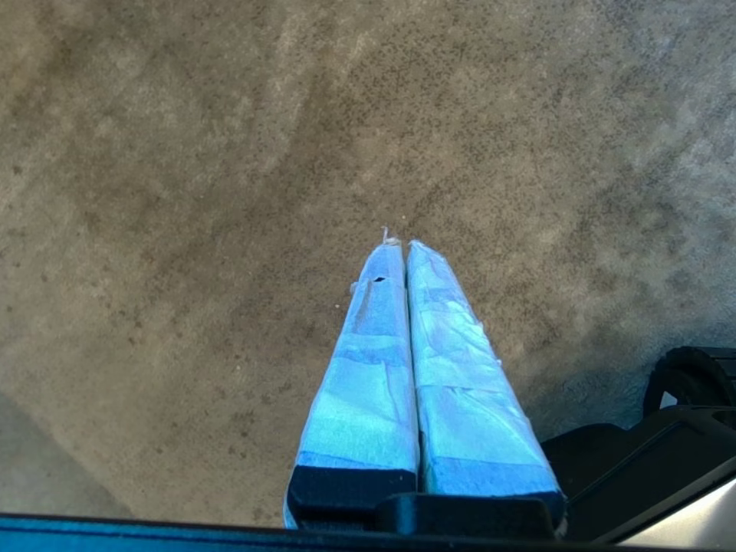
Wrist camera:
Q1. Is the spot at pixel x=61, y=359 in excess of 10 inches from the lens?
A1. Yes

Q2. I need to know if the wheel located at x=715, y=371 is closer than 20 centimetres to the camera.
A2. No

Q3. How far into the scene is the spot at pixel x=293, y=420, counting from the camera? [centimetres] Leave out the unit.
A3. 54.7

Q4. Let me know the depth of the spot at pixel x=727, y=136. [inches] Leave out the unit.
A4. 19.5

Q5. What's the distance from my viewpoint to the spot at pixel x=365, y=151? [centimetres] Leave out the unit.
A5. 49.5

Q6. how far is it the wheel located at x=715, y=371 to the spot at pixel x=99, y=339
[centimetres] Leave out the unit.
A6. 60.8

